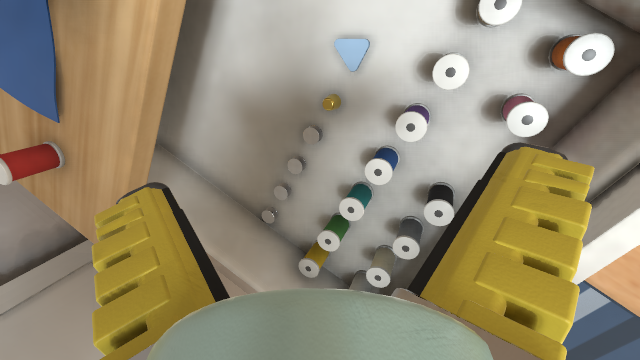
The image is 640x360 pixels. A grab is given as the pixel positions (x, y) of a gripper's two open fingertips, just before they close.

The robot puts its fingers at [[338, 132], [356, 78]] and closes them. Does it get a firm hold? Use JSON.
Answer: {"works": false, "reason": "misses"}

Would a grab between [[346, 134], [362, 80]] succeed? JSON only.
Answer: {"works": false, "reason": "misses"}

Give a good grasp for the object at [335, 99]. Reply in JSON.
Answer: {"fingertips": [[326, 85], [340, 117]]}

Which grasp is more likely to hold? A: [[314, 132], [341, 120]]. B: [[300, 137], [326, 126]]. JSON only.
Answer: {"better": "B", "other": "finger_hits_object"}

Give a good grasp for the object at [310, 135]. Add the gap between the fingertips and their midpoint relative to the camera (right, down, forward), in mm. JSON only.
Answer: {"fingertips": [[299, 131], [329, 136]], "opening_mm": 39, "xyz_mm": [-7, -55, 373]}

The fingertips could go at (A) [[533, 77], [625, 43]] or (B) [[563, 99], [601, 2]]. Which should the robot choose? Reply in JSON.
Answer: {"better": "A", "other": "blocked"}

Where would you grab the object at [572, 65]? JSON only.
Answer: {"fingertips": [[525, 39], [627, 69]]}

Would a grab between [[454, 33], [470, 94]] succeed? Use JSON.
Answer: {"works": true}

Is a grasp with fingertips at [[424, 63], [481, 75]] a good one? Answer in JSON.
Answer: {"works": true}

